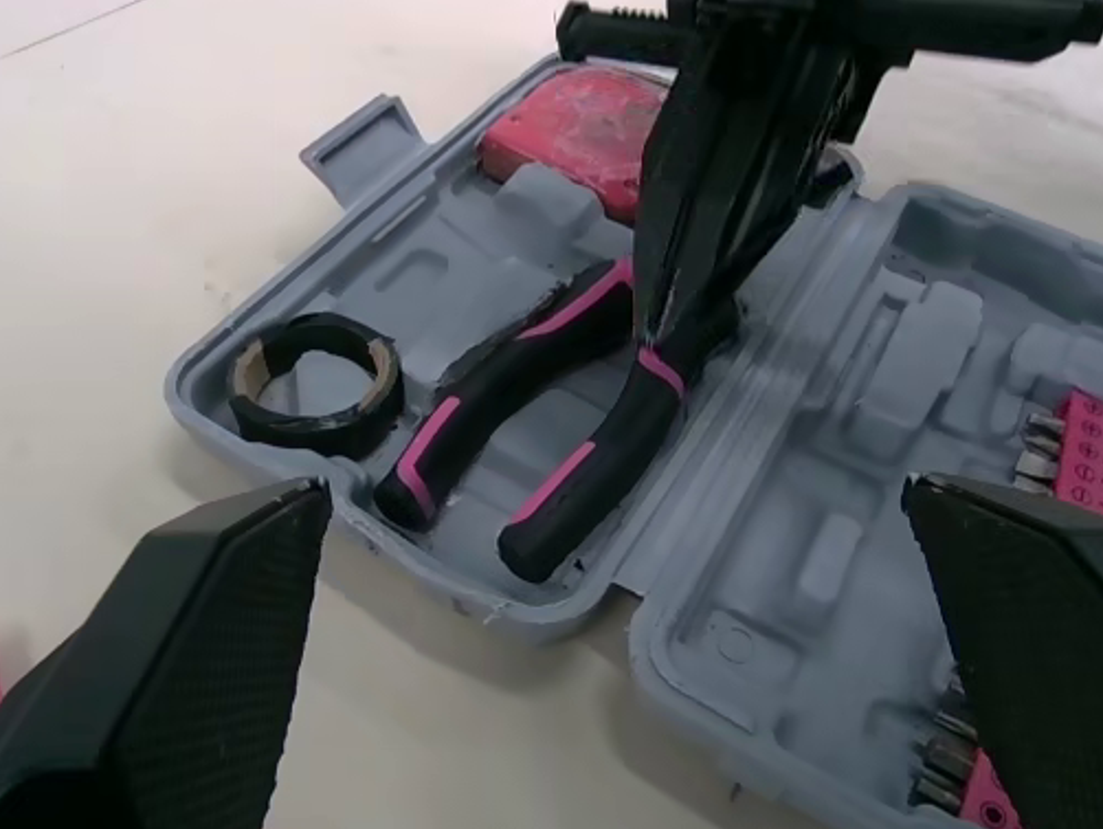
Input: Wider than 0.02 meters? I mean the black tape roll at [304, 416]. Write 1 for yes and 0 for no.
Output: 1
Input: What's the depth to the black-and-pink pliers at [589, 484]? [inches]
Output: 7.4 inches
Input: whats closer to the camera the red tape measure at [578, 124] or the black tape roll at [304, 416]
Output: the black tape roll
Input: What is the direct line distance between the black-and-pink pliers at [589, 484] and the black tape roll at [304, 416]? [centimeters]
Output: 7.1 centimeters
